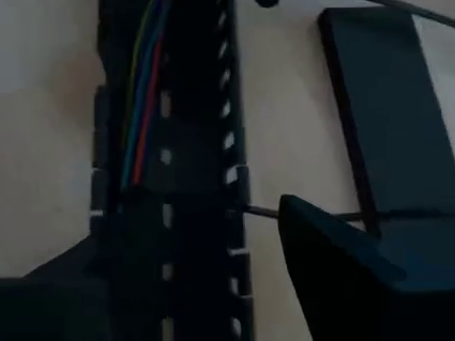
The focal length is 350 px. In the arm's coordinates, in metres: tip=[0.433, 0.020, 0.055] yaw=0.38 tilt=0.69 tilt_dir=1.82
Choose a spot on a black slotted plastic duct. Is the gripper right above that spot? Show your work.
Black slotted plastic duct: pixel (190, 225)
Spot straight below the gripper: (202, 225)
Gap right in the image ~ -0.005 m
Gap up in the image ~ 0.001 m
Image right, in the arm's axes = (cos(yaw), sin(yaw)) = (cos(0.38), sin(0.38)) = (0.929, 0.371)
Image up, in the arm's axes = (-sin(yaw), cos(yaw)) = (-0.371, 0.929)
Move = gap right * image right + gap up * image up = -0.005 * (0.929, 0.371) + 0.001 * (-0.371, 0.929) = (-0.005, -0.001) m
Target = tip + move = (0.433, 0.020) + (-0.005, -0.001) = (0.428, 0.019) m
Length of the move = sqrt((-0.005)**2 + (-0.001)**2) = 0.005 m
Lined up (within 0.02 m)? 0.005 < 0.02, so yes
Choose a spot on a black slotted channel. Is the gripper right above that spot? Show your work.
Black slotted channel: pixel (195, 171)
Spot straight below the gripper: (202, 225)
Gap right in the image ~ -0.002 m
Gap up in the image ~ 0.024 m
Image right, in the arm's axes = (cos(yaw), sin(yaw)) = (cos(0.38), sin(0.38)) = (0.929, 0.371)
Image up, in the arm's axes = (-sin(yaw), cos(yaw)) = (-0.371, 0.929)
Move = gap right * image right + gap up * image up = -0.002 * (0.929, 0.371) + 0.024 * (-0.371, 0.929) = (-0.011, 0.022) m
Target = tip + move = (0.433, 0.020) + (-0.011, 0.022) = (0.422, 0.042) m
Length of the move = sqrt((-0.011)**2 + 0.022**2) = 0.025 m
Lined up (within 0.02 m)? 0.025 >= 0.02, so no
